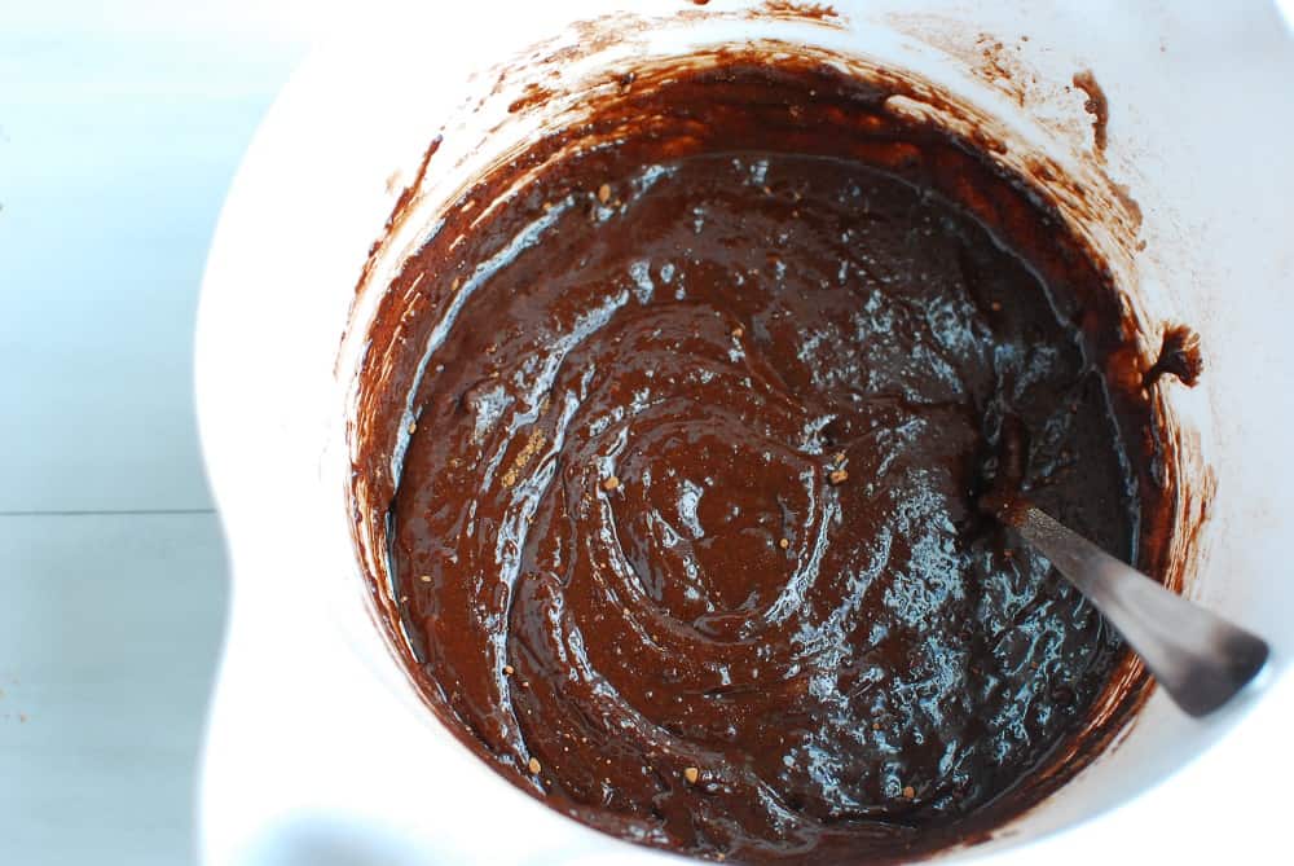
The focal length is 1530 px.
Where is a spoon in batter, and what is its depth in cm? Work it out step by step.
Position in the image: (1134, 601)
Edge pixels: (999, 479), (1237, 691)
Size in the image = sqrt((1237 - 999)^2 + (691 - 479)^2) = 319 px
Real size: about 8.5 cm
Depth = focal length * real size / size in the image = 1530 * 8.5 / 319 = 40.8 cm
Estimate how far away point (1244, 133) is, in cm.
45.1
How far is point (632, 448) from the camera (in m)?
0.527
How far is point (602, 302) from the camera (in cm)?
54.1
